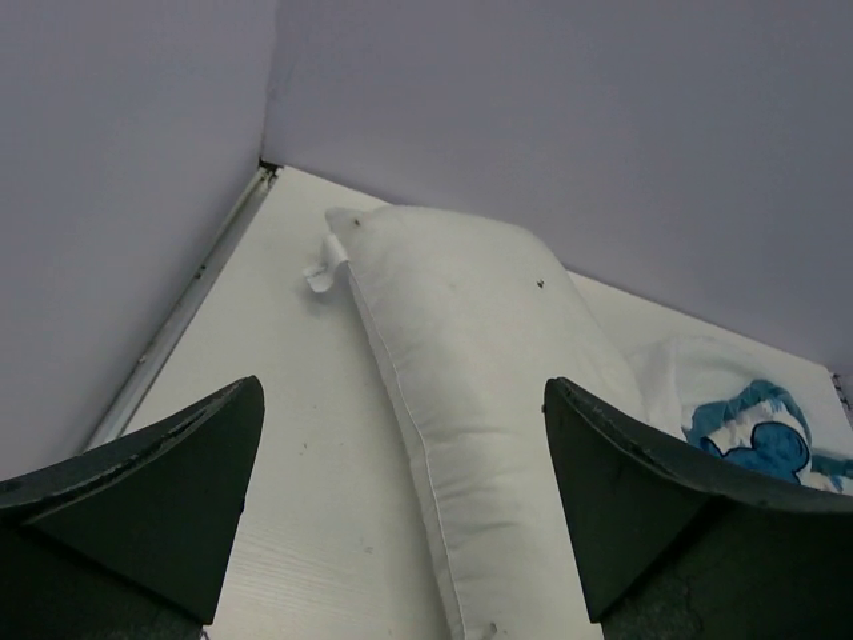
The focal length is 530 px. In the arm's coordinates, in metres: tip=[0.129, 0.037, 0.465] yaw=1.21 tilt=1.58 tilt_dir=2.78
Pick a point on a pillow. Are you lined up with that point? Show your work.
Pillow: pixel (475, 316)
Going straight down, the gripper lands at: (266, 637)
Error right in the picture ≈ 0.148 m
Error up in the picture ≈ 0.285 m
Picture right, in the arm's axes = (cos(yaw), sin(yaw)) = (cos(1.21), sin(1.21)) = (0.353, 0.936)
Picture up, in the arm's axes = (-sin(yaw), cos(yaw)) = (-0.936, 0.353)
Move = error right · picture right + error up · picture up = 0.148 · (0.353, 0.936) + 0.285 · (-0.936, 0.353) = (-0.215, 0.239) m
New position = tip + move = (0.129, 0.037) + (-0.215, 0.239) = (-0.086, 0.276) m
Length of the move = √((-0.215)² + 0.239²) = 0.321 m
Lined up (within 0.02 m)? 0.321 ≥ 0.02, so no
